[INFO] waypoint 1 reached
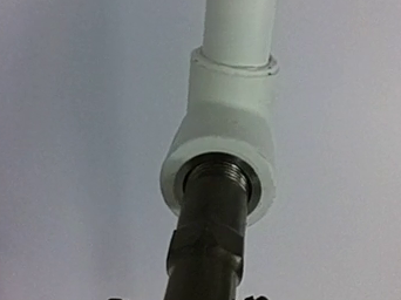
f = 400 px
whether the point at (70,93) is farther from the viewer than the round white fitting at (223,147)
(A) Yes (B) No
A
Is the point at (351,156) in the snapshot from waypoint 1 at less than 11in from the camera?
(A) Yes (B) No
B
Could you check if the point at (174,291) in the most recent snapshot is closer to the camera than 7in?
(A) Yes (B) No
A
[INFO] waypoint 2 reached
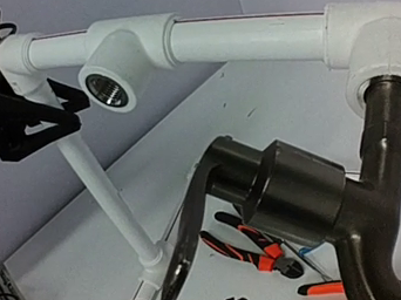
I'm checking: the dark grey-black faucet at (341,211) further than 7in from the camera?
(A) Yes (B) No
B
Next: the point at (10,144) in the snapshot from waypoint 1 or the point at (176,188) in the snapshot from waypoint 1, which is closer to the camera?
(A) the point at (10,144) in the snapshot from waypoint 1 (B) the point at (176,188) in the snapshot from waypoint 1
B
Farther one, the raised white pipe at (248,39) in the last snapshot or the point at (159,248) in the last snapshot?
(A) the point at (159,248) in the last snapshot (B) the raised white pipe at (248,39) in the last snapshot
A
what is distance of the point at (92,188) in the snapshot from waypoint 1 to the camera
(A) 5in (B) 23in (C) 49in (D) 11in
B
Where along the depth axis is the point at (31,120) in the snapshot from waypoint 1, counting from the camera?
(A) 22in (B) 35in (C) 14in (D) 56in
A
